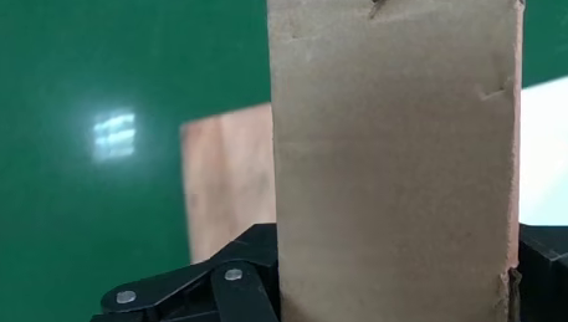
**Question:** distance from camera to point (88, 10)?
**Answer:** Approximately 83 centimetres.

**Question:** Give the depth of point (146, 59) relative to the camera.
**Answer:** Approximately 78 centimetres.

**Question:** What's the z-distance of point (172, 26) from the camera?
**Answer:** It's about 78 centimetres away.

**Question:** Camera distance of point (213, 148)?
**Answer:** The camera is 68 centimetres from point (213, 148).

**Question:** Does point (81, 116) fall at a range of less than 40 centimetres from the camera? Answer yes or no.
**Answer:** no

**Question:** What's the camera's distance to point (149, 151)?
**Answer:** 74 centimetres or so.

